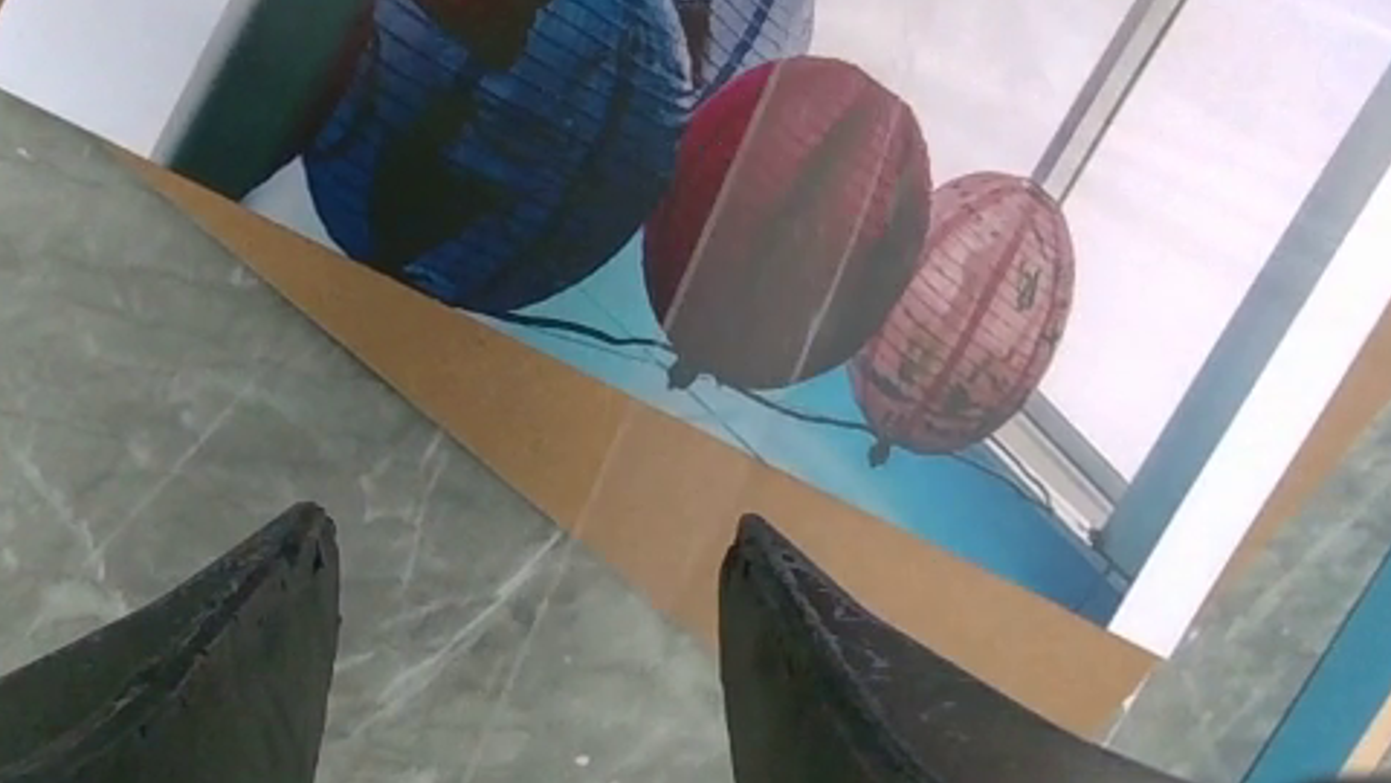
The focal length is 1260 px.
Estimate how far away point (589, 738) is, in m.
0.262
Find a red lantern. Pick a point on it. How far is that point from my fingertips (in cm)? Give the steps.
Where the fingertips would meet: at (527, 532), depth ~ 14.9 cm
Red lantern: at (783, 239), depth ~ 23.5 cm
Forward = object depth - fingertip depth = 23.5 - 14.9 = 8.6 cm
Right of the fingertips ~ 4.4 cm
Down from the fingertips ~ -4.5 cm
Distance = sqrt(forward**2 + right**2 + down**2) = sqrt(8.6**2 + 4.4**2 + (-4.5)**2) = 10.7 cm
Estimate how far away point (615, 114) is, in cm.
21.4
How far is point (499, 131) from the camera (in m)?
0.207
